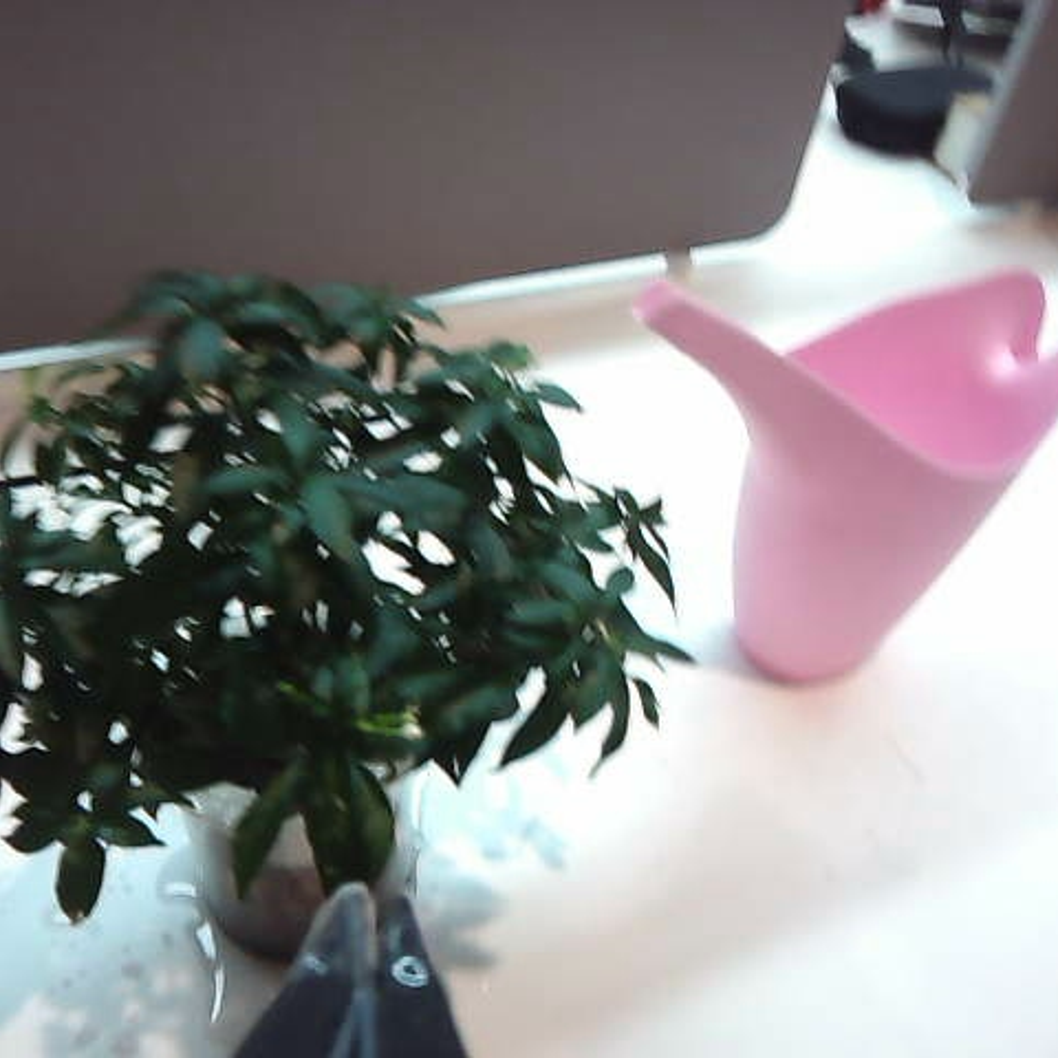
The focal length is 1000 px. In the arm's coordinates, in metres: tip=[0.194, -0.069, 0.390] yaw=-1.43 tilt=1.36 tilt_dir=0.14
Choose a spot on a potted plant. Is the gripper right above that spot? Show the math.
Potted plant: at (278, 594)
Spot straight below the gripper: below the picture
Offset right in the picture ~ -0.036 m
Offset up in the picture ~ 0.114 m
Picture right, in the arm's axes = (cos(yaw), sin(yaw)) = (cos(-1.43), sin(-1.43)) = (0.140, -0.990)
Picture up, in the arm's axes = (-sin(yaw), cos(yaw)) = (0.990, 0.140)
Move = offset right * picture right + offset up * picture up = -0.036 * (0.140, -0.990) + 0.114 * (0.990, 0.140) = (0.108, 0.052) m
Goal = tip + move = (0.194, -0.069) + (0.108, 0.052) = (0.302, -0.017) m
Length of the move = sqrt(0.108**2 + 0.052**2) = 0.120 m
Lined up (within 0.02 m)? 0.120 >= 0.02, so no
